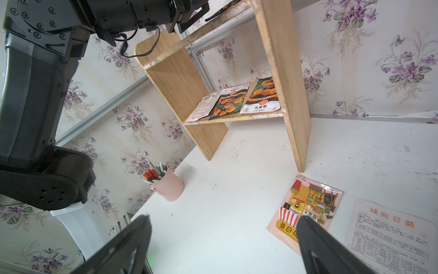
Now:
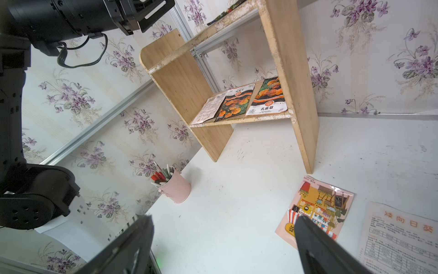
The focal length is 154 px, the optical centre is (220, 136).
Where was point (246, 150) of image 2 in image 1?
[240, 149]
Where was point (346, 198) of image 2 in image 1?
[335, 196]
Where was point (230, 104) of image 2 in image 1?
[224, 102]
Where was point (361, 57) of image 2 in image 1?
[351, 61]
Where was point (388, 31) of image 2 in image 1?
[376, 37]
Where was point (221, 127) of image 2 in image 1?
[216, 125]
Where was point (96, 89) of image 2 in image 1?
[89, 84]
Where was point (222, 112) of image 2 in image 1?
[217, 110]
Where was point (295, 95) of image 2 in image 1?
[288, 94]
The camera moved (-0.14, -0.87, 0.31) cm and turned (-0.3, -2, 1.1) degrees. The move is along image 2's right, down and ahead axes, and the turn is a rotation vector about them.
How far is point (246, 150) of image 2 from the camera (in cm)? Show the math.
Match in image 1: (240, 149)
Lens distortion: small
With the camera's turn undone = (240, 149) rotated by (0.3, 2, -1.1) degrees = (246, 148)
Disparity in y = 148 − 150 = -2 px, too small to triangulate
Depth ≈ 65.2 cm
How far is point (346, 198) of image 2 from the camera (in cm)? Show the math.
Match in image 1: (335, 196)
Lens distortion: small
With the camera's turn undone = (335, 196) rotated by (0.3, 2, -1.1) degrees = (345, 194)
Disparity in y = 194 − 198 = -4 px, too small to triangulate
Depth ≈ 36.6 cm
